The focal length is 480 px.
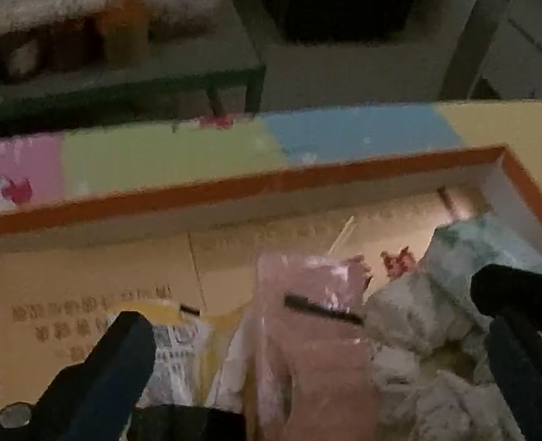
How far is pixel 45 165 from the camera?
0.25 metres

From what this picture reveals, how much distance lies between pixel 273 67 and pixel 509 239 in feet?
5.28

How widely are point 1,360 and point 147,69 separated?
0.68 metres

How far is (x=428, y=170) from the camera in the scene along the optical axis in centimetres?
25.2

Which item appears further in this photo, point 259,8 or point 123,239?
point 259,8

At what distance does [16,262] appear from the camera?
20.3cm

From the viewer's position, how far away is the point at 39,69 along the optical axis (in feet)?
2.42

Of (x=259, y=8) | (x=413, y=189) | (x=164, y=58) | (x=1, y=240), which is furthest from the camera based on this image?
(x=259, y=8)

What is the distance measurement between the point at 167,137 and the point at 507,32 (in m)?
0.98

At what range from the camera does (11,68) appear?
699mm

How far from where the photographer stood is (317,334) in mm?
163

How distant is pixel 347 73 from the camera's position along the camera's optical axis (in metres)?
1.74

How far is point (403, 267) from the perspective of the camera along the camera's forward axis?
23.2 centimetres

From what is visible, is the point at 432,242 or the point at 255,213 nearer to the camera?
the point at 432,242

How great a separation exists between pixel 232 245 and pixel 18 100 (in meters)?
0.66

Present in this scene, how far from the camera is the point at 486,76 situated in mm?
1062

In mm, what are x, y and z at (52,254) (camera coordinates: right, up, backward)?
(-104, -17, -208)

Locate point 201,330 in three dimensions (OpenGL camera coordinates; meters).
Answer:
(-0.026, -0.040, -0.170)

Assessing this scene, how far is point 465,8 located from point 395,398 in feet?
6.39

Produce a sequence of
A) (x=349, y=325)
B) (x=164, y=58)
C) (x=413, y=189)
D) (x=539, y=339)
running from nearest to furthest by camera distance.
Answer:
(x=539, y=339) < (x=349, y=325) < (x=413, y=189) < (x=164, y=58)

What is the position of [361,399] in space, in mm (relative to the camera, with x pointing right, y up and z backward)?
(31, -65, -161)

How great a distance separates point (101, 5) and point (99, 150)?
56.3 centimetres

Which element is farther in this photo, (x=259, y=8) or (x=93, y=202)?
(x=259, y=8)
